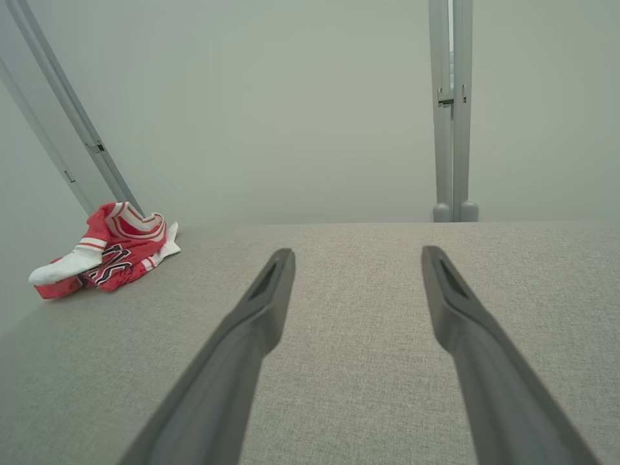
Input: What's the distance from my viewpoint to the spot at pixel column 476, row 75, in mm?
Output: approx. 559 millimetres
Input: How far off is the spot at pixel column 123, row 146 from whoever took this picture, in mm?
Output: approx. 957 millimetres
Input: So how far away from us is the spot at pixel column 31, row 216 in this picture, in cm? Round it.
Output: approx. 82 centimetres
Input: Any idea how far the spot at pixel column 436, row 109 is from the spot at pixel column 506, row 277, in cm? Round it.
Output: approx. 43 centimetres
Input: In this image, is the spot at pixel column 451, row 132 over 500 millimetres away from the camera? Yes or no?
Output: yes
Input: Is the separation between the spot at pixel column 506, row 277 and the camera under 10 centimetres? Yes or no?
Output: no
